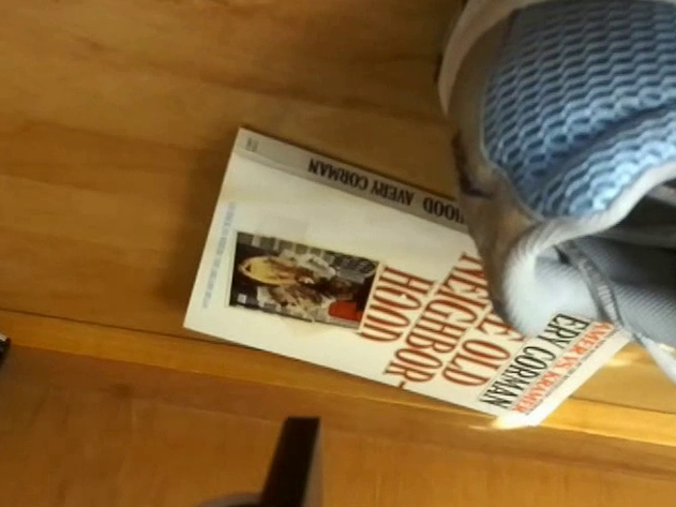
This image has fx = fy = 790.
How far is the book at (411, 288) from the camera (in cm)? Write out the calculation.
True size ≈ 17.7 cm
Edges: (210, 227), (615, 351)
Size in pixels = √((615 − 210)² + (351 − 227)²) = 424 px
Distance = focal length × true size / size in pixels = 790 × 17.7 / 424 = 33.0 cm
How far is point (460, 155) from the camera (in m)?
0.184
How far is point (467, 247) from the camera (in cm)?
29.4
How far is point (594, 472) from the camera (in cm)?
43.4
